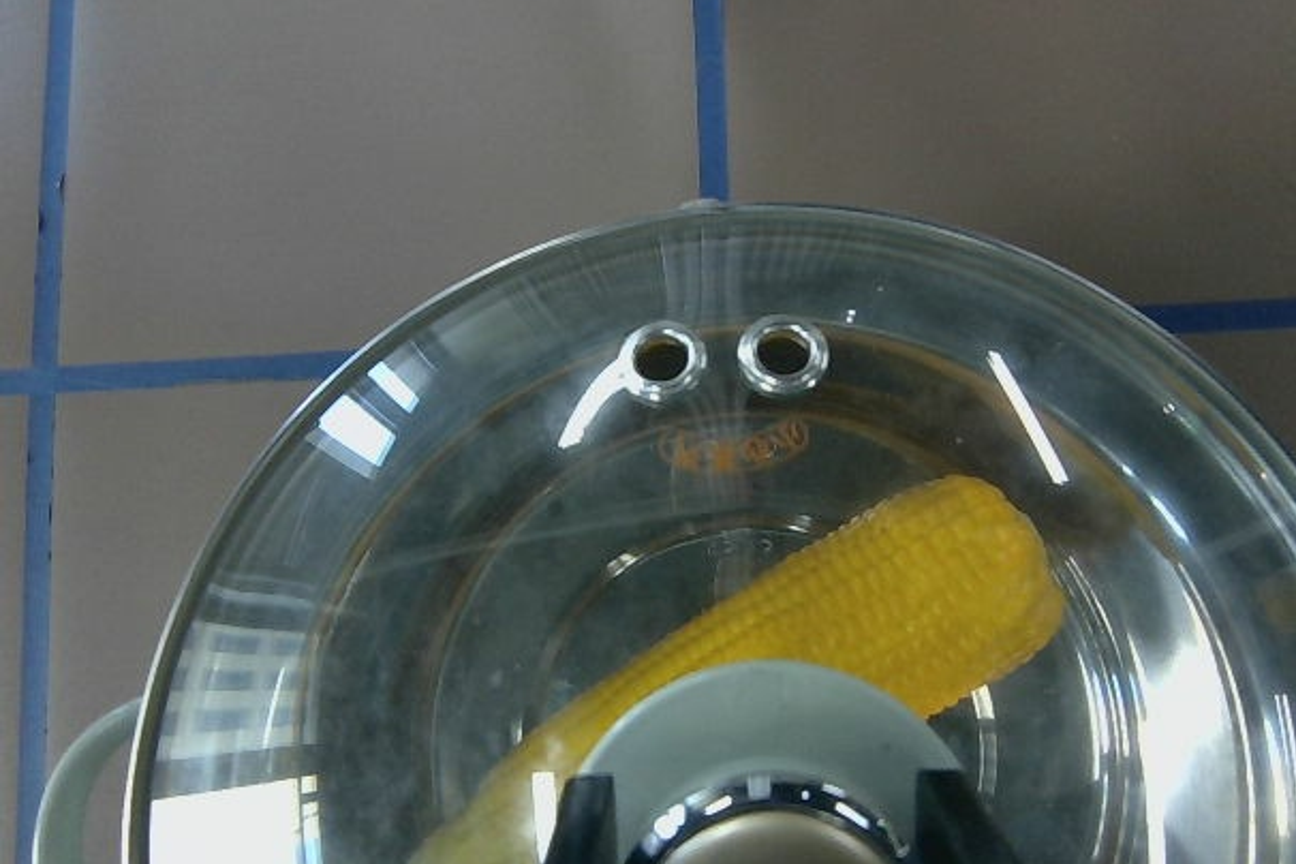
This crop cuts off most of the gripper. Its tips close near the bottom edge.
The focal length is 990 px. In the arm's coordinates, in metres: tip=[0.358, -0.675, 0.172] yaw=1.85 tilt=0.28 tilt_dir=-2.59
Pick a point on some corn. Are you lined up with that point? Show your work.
Corn: pixel (929, 595)
Where the gripper would land: (764, 826)
Offset right in the image ≈ 0.038 m
Offset up in the image ≈ 0.040 m
Image right, in the arm's axes = (cos(yaw), sin(yaw)) = (cos(1.85), sin(1.85)) = (-0.276, 0.961)
Image up, in the arm's axes = (-sin(yaw), cos(yaw)) = (-0.961, -0.276)
Move = offset right × image right + offset up × image up = 0.038 × (-0.276, 0.961) + 0.040 × (-0.961, -0.276) = (-0.049, 0.025) m
New position = tip + move = (0.358, -0.675) + (-0.049, 0.025) = (0.309, -0.650) m
Length of the move = √((-0.049)² + 0.025²) = 0.055 m
Lined up (within 0.02 m)? 0.055 ≥ 0.02, so no
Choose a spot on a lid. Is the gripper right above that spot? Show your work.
Lid: pixel (649, 407)
Where the gripper would land: (764, 826)
Offset right in the image ≈ -0.028 m
Offset up in the image ≈ 0.088 m
Image right, in the arm's axes = (cos(yaw), sin(yaw)) = (cos(1.85), sin(1.85)) = (-0.276, 0.961)
Image up, in the arm's axes = (-sin(yaw), cos(yaw)) = (-0.961, -0.276)
Move = offset right × image right + offset up × image up = -0.028 × (-0.276, 0.961) + 0.088 × (-0.961, -0.276) = (-0.077, -0.051) m
New position = tip + move = (0.358, -0.675) + (-0.077, -0.051) = (0.281, -0.726) m
Length of the move = √((-0.077)² + (-0.051)²) = 0.092 m
Lined up (within 0.02 m)? 0.092 ≥ 0.02, so no
